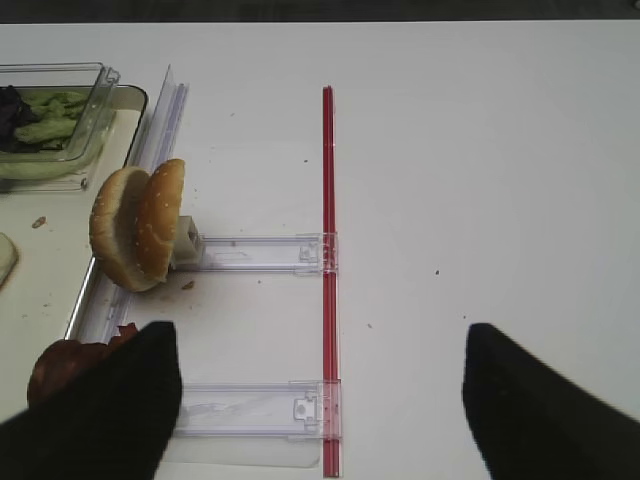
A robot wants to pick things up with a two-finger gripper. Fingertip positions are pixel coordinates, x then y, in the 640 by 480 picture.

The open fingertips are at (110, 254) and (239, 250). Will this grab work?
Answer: No

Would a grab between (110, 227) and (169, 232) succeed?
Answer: No

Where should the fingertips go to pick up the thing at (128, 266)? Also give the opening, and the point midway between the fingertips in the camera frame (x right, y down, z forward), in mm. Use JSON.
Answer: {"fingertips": [[82, 216], [205, 217]], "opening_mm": 87, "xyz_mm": [-127, -6, 349]}

